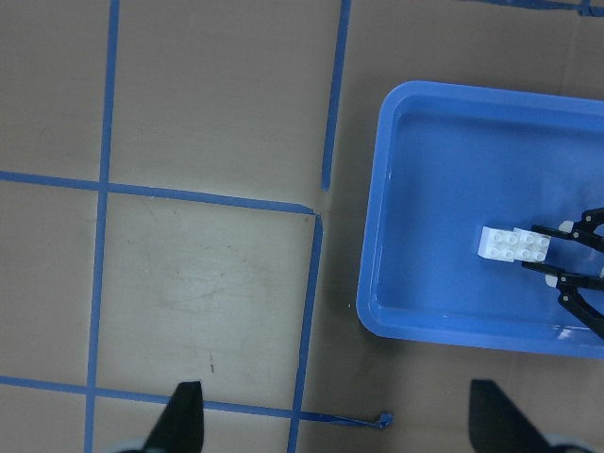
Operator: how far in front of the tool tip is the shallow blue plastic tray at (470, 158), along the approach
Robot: 0.323 meters
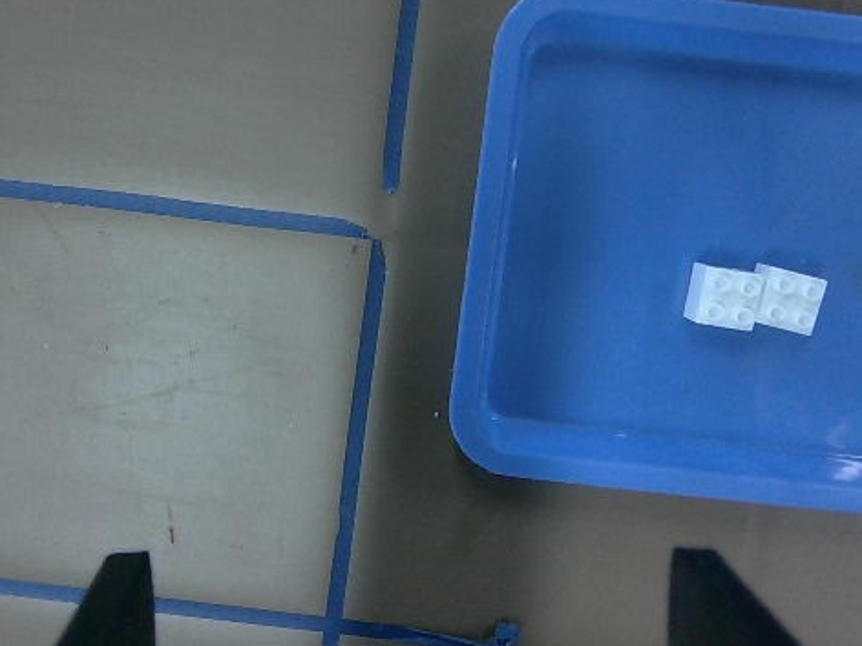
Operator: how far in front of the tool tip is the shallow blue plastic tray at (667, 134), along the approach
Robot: 0.327 meters
